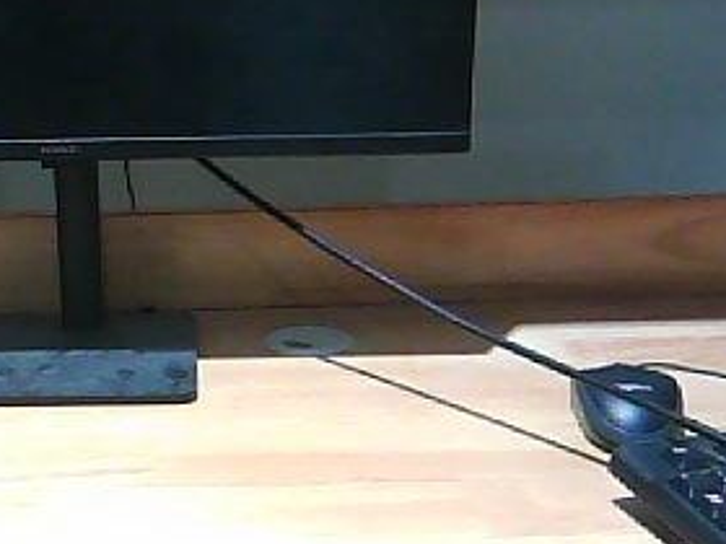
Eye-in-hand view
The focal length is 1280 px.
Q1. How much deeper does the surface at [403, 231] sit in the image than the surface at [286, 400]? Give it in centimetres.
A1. 20.9 cm

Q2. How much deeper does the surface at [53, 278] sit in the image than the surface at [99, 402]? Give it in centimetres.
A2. 17.6 cm

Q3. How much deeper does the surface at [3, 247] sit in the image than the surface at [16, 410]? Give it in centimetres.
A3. 18.0 cm

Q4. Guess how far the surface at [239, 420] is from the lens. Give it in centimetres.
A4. 80.3 cm

